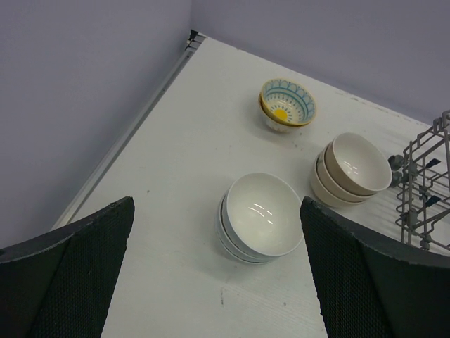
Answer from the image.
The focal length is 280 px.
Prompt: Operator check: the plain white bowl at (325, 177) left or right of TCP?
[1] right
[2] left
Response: [1]

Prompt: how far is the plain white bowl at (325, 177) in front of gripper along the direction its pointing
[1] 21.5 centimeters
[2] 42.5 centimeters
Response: [1]

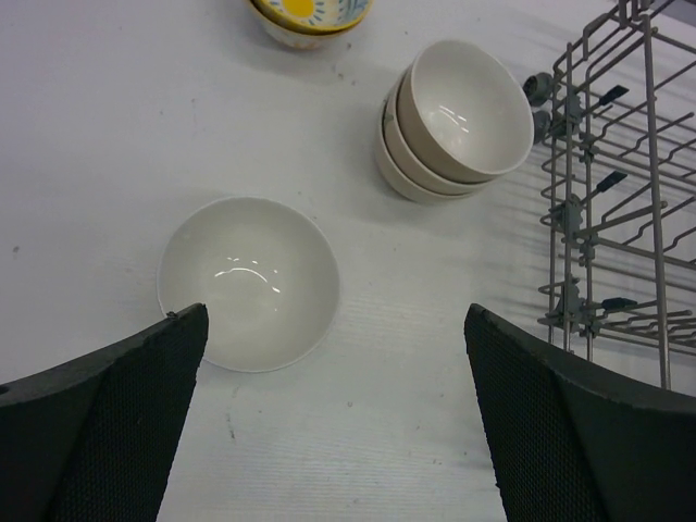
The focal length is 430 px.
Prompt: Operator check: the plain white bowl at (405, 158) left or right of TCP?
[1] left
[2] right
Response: [2]

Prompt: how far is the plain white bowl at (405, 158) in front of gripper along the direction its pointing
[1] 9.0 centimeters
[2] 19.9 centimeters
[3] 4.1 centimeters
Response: [2]

